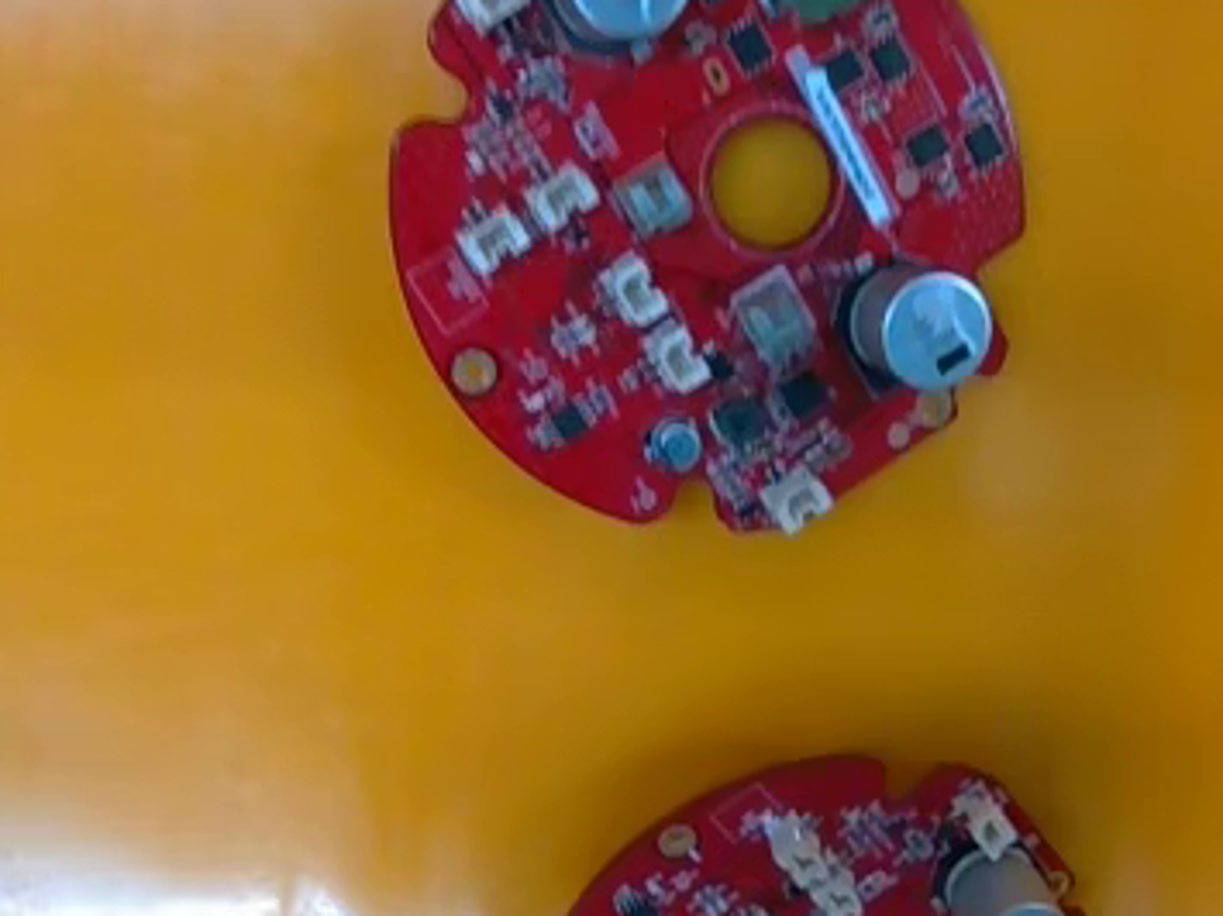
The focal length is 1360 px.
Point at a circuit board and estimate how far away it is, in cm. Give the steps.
Pixel: (577, 266)
Edges: (440, 368), (974, 34)
Span in pixels = √((974 - 440)² + (368 - 34)²) = 630 px
Actual span ≈ 9.0 cm
Distance from the camera = focal length × actual span / span in pixels = 1360 × 9.0 / 630 = 19.4 cm
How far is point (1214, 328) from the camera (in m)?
0.213
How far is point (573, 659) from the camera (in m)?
0.220
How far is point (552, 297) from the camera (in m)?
0.187
